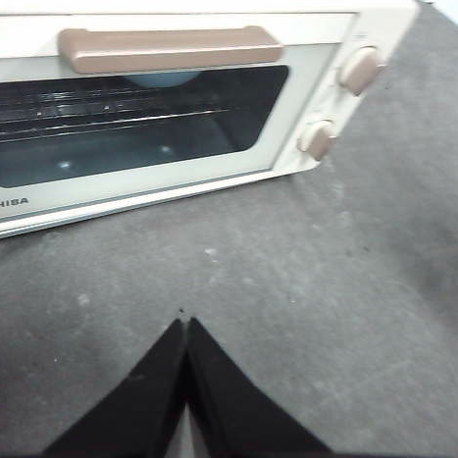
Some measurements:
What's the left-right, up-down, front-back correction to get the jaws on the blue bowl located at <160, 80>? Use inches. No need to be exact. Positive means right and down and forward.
(-1, -2, +8)
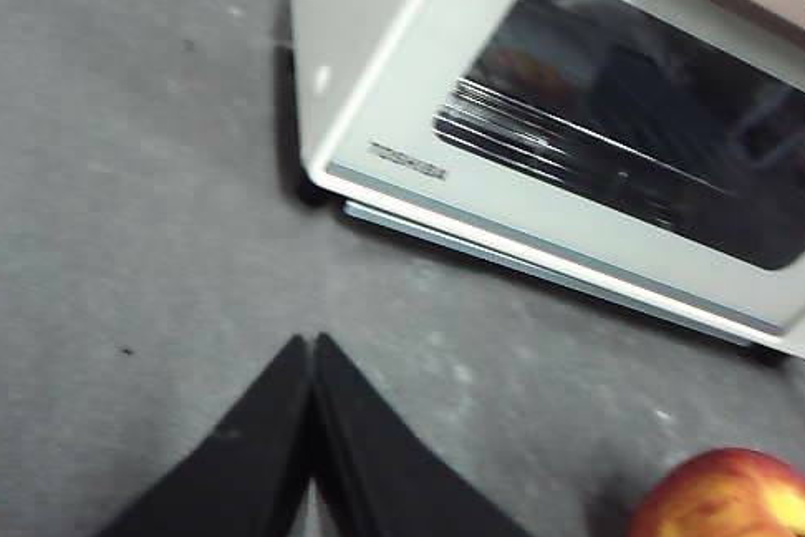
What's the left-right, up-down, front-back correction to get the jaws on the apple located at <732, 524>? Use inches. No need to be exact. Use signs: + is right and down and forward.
(+5, +5, +3)
